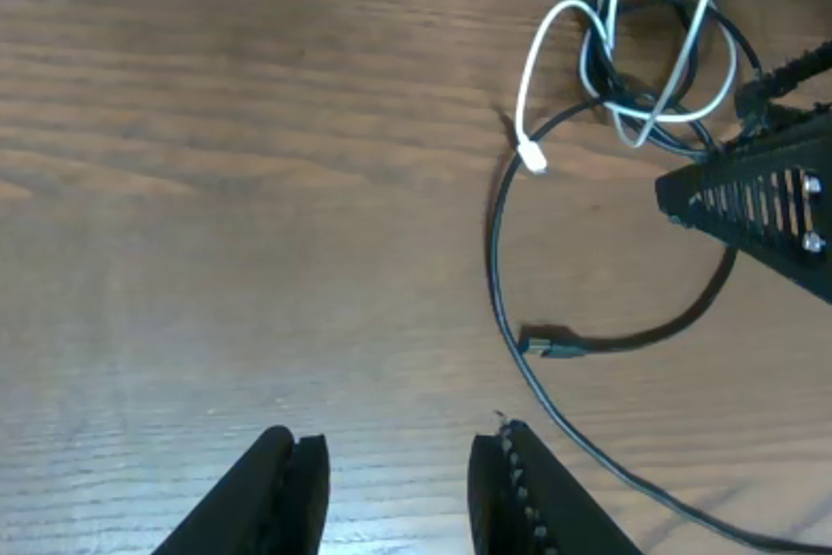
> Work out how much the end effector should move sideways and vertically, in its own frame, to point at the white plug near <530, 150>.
The gripper should go 0.071 m right and 0.059 m down.
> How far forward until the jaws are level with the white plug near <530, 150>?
0.285 m along the approach axis.
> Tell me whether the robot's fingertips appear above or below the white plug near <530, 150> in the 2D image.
In the 2D image, the robot's fingertips are below the white plug near <530, 150>.
